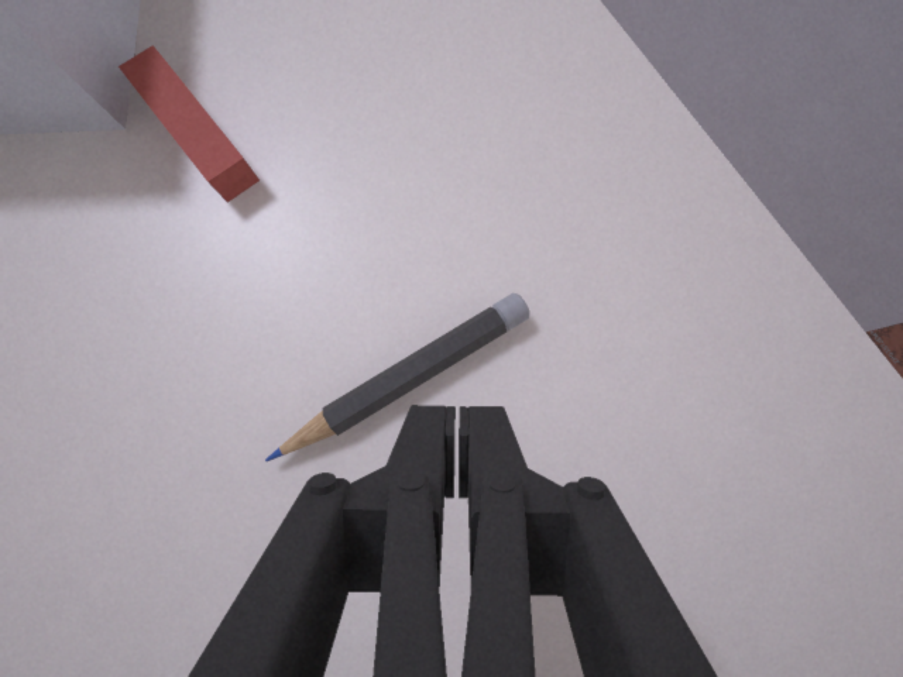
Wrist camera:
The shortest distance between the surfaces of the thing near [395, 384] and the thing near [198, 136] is 8.8 centimeters.
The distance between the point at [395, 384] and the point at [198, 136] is 11.4 centimeters.
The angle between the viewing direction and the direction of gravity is 12 degrees.
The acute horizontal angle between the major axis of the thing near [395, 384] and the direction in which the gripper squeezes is 33 degrees.
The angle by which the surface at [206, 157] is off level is 0 degrees.
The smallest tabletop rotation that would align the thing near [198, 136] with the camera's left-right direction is 51 degrees.
